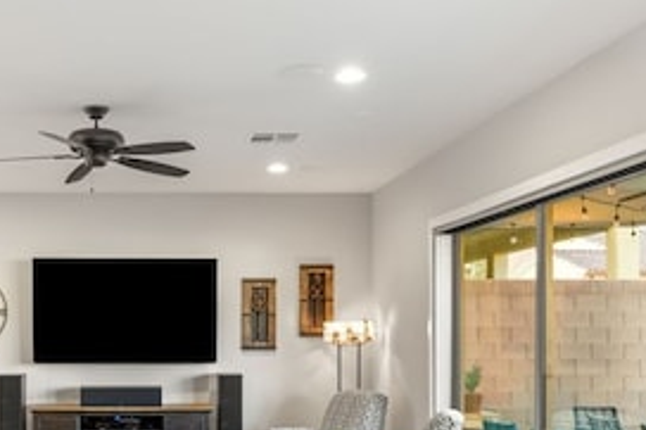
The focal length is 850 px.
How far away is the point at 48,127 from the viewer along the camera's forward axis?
17.9ft

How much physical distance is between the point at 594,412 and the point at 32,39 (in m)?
3.50

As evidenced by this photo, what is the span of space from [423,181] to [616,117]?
2969 millimetres

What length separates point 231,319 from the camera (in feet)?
28.0

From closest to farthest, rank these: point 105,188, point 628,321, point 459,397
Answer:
1. point 628,321
2. point 459,397
3. point 105,188

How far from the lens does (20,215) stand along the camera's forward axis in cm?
815

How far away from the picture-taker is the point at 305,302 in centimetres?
873

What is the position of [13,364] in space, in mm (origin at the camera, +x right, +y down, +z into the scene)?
(-3072, 1487, 7968)

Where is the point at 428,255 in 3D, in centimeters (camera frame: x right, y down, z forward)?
(81, 34, 709)

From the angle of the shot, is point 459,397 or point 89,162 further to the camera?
point 459,397

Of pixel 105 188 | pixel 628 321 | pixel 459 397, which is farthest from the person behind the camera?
pixel 105 188

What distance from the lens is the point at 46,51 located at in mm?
4019

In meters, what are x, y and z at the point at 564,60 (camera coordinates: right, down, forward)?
(1.17, -0.77, 4.67)

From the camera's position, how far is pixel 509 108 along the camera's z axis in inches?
221

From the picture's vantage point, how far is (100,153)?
503 cm

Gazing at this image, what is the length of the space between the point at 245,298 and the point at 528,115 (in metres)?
4.04

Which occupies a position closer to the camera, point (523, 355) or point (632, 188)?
point (632, 188)

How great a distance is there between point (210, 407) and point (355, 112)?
3739mm

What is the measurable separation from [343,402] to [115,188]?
2.99 metres

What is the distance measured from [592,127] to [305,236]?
4.50m

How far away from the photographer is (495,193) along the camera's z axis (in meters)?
5.78

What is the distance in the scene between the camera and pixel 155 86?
474 centimetres

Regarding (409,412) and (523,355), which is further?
(409,412)
